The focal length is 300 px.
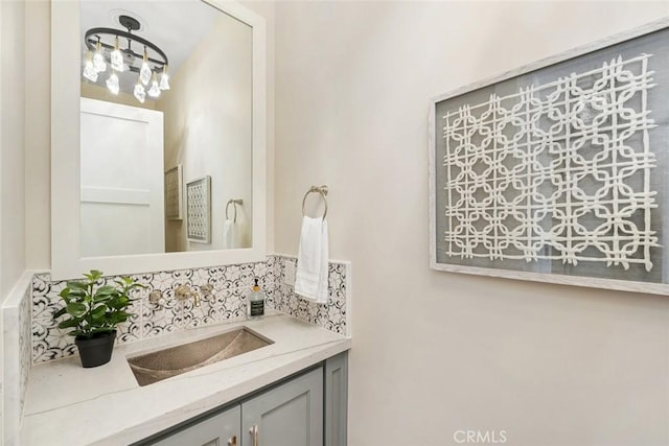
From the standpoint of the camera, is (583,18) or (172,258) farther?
(172,258)

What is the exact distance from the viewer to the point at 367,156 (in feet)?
3.92

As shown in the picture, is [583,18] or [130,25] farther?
[130,25]

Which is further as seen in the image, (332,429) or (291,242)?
(291,242)

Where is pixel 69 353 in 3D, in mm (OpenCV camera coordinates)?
(-950, 469, 1091)

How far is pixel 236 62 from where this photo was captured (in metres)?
1.55

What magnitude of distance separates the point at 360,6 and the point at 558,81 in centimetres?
84

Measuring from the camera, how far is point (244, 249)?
154 cm

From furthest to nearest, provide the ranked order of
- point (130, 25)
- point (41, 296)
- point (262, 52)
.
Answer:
point (262, 52) → point (130, 25) → point (41, 296)

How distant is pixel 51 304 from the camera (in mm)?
1047

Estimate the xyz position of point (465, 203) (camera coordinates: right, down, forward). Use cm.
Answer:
(39, -6, 91)

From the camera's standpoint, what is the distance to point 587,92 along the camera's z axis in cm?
70

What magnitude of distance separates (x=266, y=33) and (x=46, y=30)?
3.02ft

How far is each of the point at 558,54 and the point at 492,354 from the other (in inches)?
31.5

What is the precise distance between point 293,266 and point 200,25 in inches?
48.0

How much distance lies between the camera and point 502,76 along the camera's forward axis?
0.83 meters

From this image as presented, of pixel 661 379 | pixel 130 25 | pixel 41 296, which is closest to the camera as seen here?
pixel 661 379

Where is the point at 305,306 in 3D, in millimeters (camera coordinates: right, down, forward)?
(-138, 402, 1462)

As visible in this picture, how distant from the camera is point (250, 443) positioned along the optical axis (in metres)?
0.97

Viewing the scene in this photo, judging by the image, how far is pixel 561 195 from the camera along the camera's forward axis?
2.41 ft

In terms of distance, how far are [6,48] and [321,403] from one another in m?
1.42

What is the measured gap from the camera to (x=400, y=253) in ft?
3.59

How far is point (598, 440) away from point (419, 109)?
3.28ft
